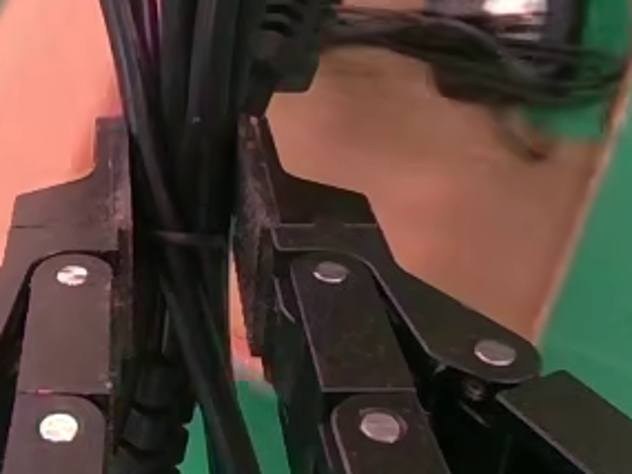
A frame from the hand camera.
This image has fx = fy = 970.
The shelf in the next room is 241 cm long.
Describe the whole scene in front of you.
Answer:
Black jointed gripper fingers with round silver pins fill the lower part of the view, with dark cables running between them. Behind them is a blurred tan or brown surface with green areas to the right and below. More dark cables and a dark object are out of focus near the top right.
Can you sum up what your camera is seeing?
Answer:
Two black gripper jaws with silver pins sit around a bundle of black cables, above a blurry brown and green background.
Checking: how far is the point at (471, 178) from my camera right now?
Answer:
377 millimetres
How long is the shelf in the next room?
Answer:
241 cm
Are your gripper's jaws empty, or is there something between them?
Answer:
Black cables are between them
